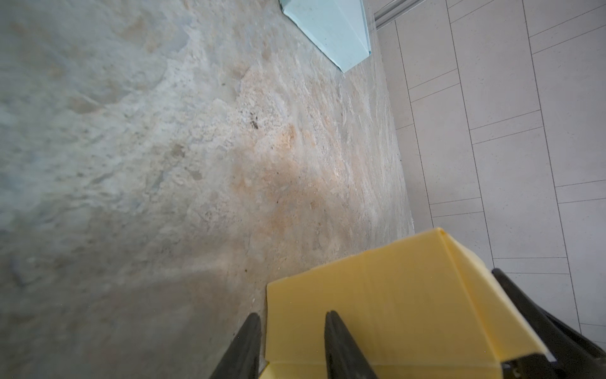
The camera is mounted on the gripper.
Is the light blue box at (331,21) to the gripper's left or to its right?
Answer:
right
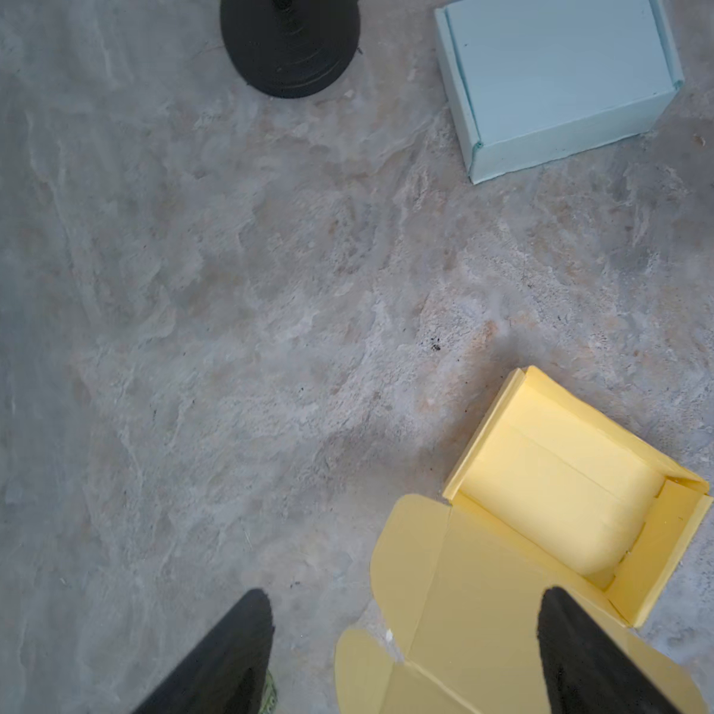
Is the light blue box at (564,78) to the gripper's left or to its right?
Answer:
right
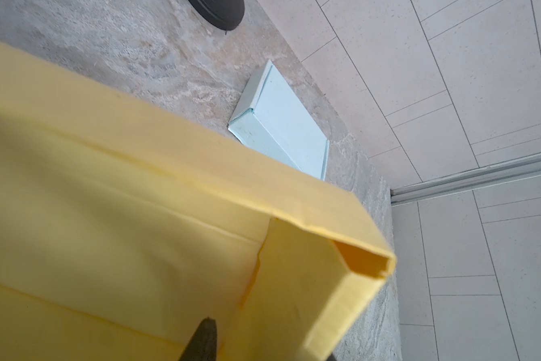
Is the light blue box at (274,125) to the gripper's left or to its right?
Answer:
right
